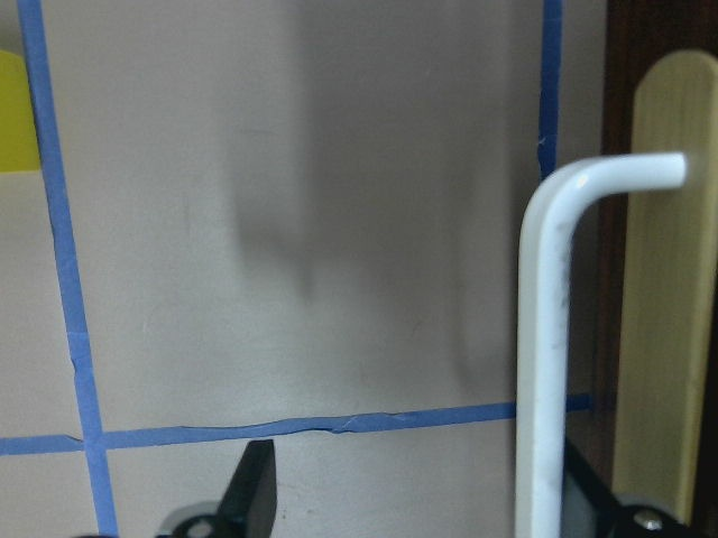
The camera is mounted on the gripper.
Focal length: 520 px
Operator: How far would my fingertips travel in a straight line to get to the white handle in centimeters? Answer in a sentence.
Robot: The gap from the gripper tips to the white handle is around 8.8 cm.
